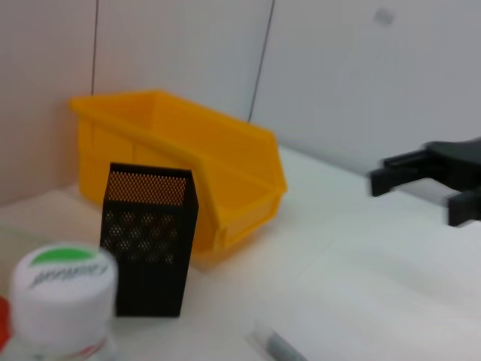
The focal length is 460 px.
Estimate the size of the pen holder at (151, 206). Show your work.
Physical size: about 12.8 cm
Opposite edges: (140, 316), (154, 167)
Size in pixels = sqrt((154 - 140)^2 + (316 - 167)^2) = 150 px
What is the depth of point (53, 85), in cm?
50.2
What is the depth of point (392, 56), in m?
0.763
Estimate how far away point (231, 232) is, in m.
0.454
